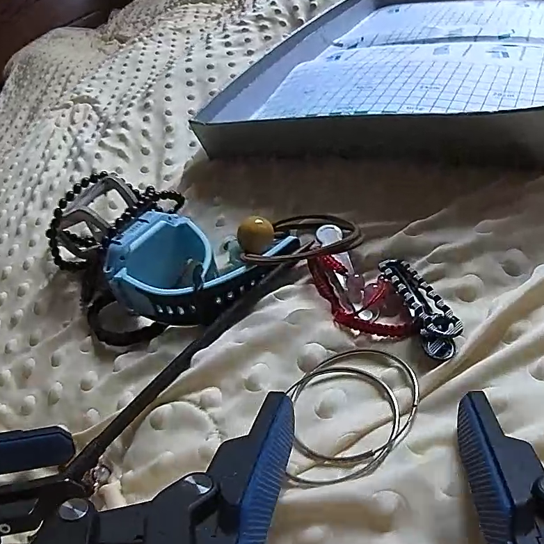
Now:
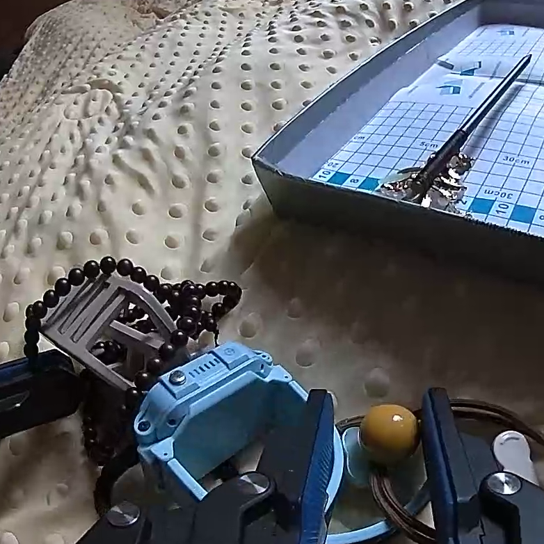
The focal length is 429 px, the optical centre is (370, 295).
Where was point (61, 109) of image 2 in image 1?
[52, 121]
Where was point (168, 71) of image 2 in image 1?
[132, 83]
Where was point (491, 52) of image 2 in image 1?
[374, 28]
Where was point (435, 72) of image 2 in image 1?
[329, 50]
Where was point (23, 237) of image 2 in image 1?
[38, 201]
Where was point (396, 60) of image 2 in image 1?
[297, 44]
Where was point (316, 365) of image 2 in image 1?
[227, 225]
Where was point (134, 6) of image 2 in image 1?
[97, 36]
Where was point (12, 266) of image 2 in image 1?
[33, 217]
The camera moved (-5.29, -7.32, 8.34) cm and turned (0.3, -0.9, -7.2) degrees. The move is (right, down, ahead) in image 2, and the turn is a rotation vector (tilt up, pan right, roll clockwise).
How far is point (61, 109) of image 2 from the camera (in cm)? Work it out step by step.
Match in image 1: (52, 121)
Lens distortion: too large to triangulate
Estimated depth ≈ 28.2 cm
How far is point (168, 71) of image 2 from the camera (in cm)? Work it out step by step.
Match in image 1: (132, 83)
Lens distortion: too large to triangulate
Estimated depth ≈ 33.6 cm
